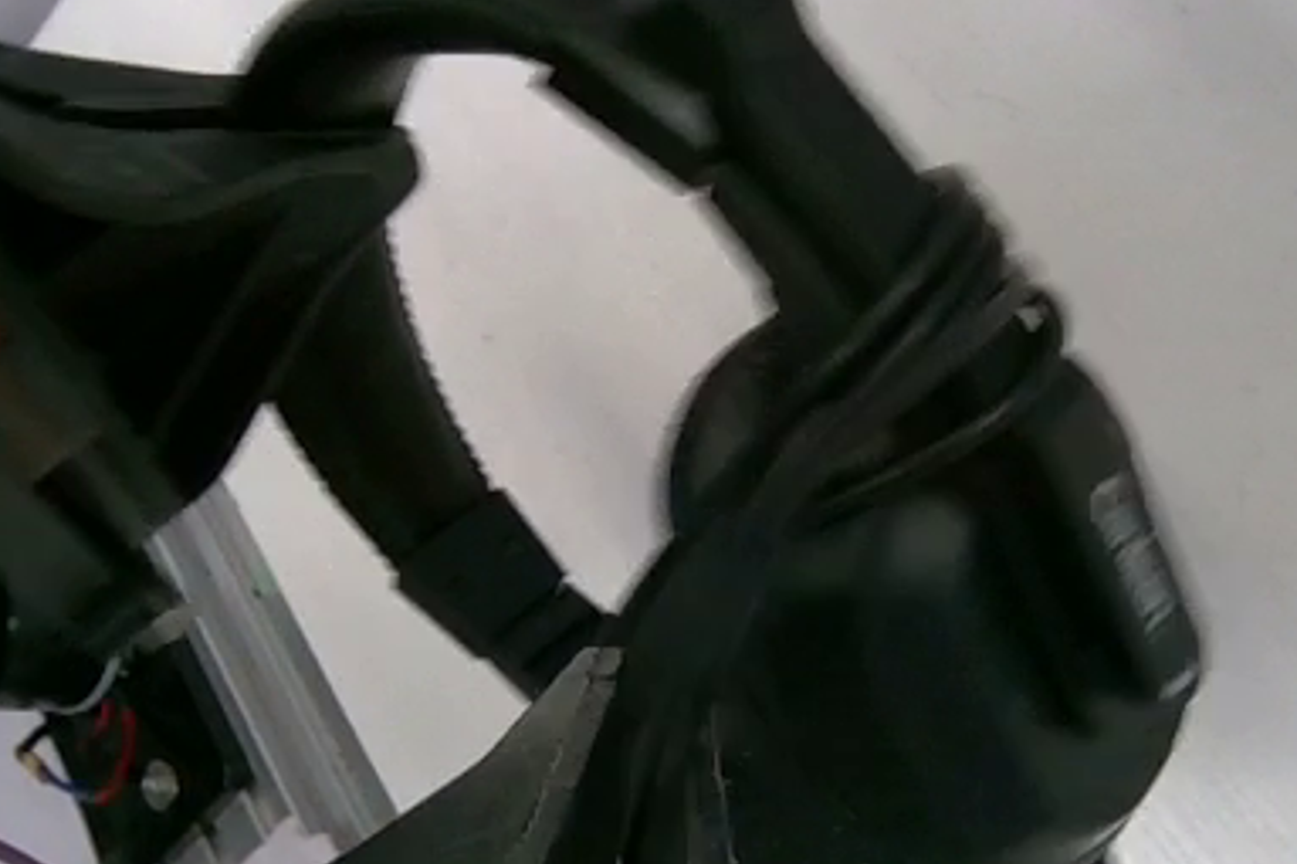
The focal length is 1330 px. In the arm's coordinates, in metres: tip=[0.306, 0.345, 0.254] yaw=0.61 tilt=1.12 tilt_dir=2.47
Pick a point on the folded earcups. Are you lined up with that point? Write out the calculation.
Folded earcups: at (983, 611)
Spot straight below the gripper: (656, 676)
Offset right in the image ≈ 0.024 m
Offset up in the image ≈ 0.010 m
Image right, in the arm's axes = (cos(yaw), sin(yaw)) = (cos(0.61), sin(0.61)) = (0.820, 0.573)
Image up, in the arm's axes = (-sin(yaw), cos(yaw)) = (-0.573, 0.820)
Move = offset right × image right + offset up × image up = 0.024 × (0.820, 0.573) + 0.010 × (-0.573, 0.820) = (0.014, 0.022) m
Goal = tip + move = (0.306, 0.345) + (0.014, 0.022) = (0.320, 0.367) m
Length of the move = √(0.014² + 0.022²) = 0.026 m
Lined up (within 0.02 m)? 0.026 ≥ 0.02, so no
